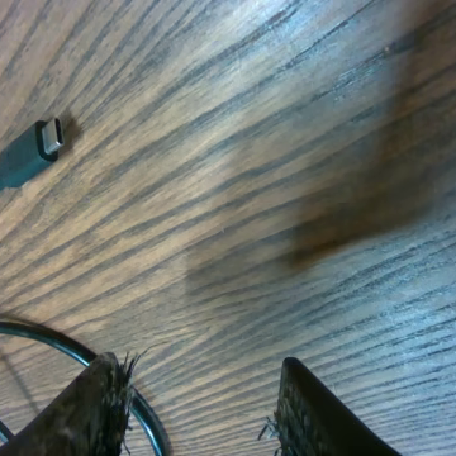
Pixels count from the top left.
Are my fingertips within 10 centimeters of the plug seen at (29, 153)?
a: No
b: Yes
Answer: b: Yes
